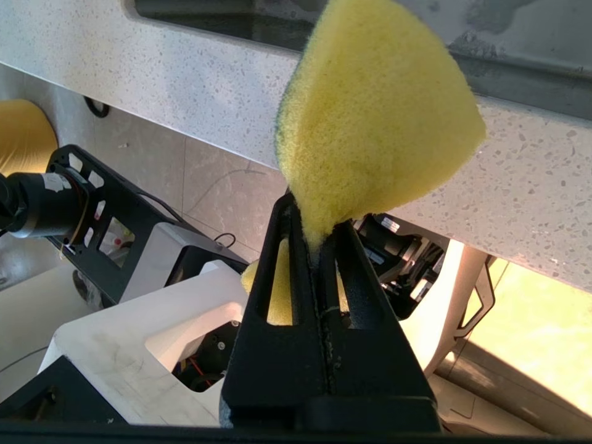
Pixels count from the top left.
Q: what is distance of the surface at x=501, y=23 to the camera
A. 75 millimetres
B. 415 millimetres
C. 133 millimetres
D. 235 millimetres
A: B
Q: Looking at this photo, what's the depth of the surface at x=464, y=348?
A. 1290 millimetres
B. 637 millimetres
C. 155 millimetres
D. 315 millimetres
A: A
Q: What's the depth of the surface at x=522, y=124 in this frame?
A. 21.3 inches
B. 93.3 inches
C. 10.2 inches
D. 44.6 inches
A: C
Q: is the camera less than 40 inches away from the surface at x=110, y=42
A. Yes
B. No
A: A
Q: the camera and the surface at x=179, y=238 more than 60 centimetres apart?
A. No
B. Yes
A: A
